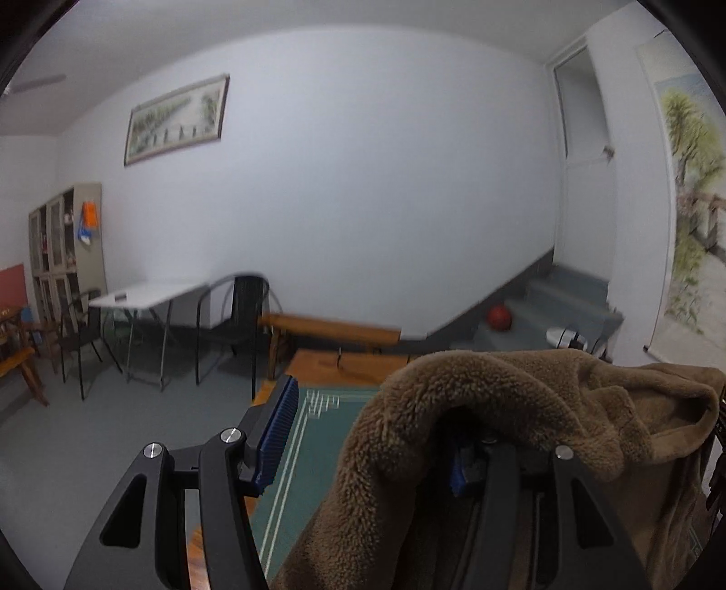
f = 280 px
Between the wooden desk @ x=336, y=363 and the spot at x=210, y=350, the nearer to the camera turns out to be the wooden desk @ x=336, y=363.
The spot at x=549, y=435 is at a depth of 0.2 feet.
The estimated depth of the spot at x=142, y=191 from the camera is 6.1 feet.
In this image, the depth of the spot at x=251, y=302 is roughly 6.6 feet.
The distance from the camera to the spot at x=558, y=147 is 5.4 feet.
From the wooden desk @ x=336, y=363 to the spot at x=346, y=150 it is 5.5 feet.
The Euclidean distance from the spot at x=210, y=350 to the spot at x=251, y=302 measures 2.6 feet.
